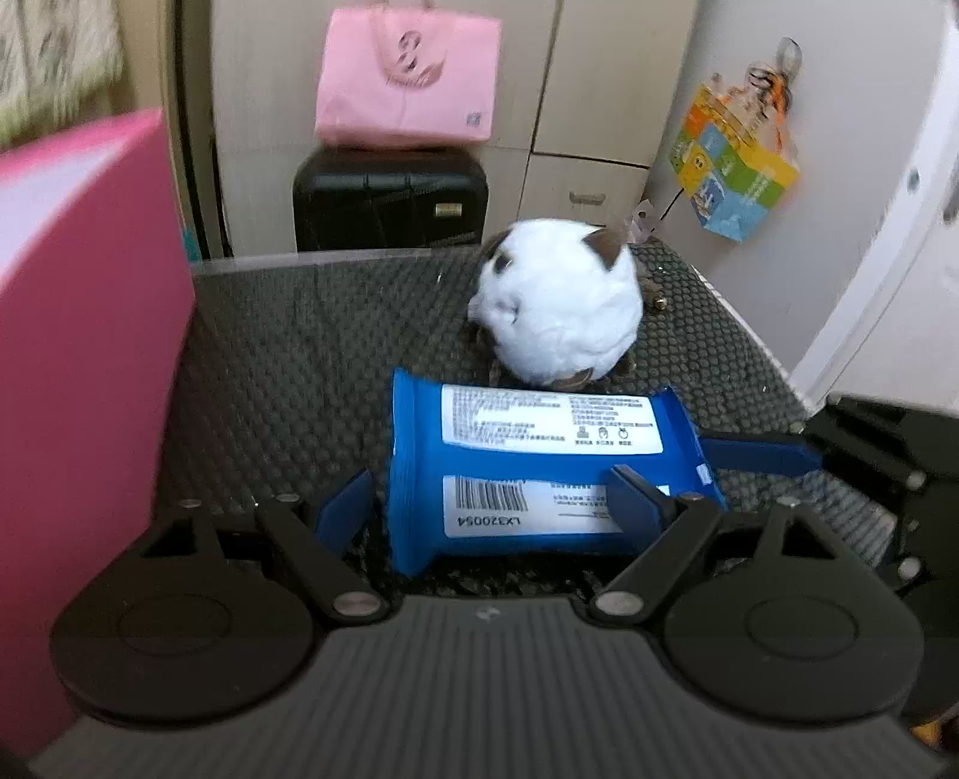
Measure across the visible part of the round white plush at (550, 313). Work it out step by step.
Actual size ≈ 6.2 cm
Edge pixels: (510, 370), (595, 252)
Size in the image = √((595 − 510)² + (370 − 252)²) = 145 px
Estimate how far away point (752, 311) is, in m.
0.751
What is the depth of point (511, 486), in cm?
15.1
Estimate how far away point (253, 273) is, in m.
0.241
